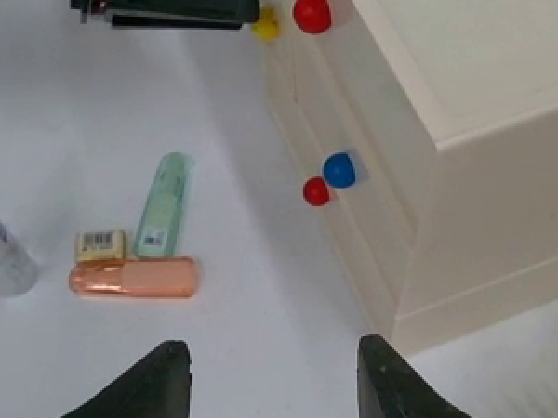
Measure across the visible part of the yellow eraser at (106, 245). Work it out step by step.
Actual size ≈ 3.3 cm
Edge pixels: (78, 248), (126, 244)
Size in the image = sqrt((126 - 78)^2 + (248 - 244)^2) = 48 px
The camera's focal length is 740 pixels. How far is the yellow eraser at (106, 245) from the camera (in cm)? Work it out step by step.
Distance from the camera = focal length * actual size / size in the image = 740 * 3.3 / 48 = 50.9 cm
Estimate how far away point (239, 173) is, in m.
0.530
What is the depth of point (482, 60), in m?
0.266
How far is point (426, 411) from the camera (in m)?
0.102
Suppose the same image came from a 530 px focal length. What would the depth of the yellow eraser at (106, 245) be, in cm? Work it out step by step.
Distance from the camera = focal length * actual size / size in the image = 530 * 3.3 / 48 = 36.4 cm
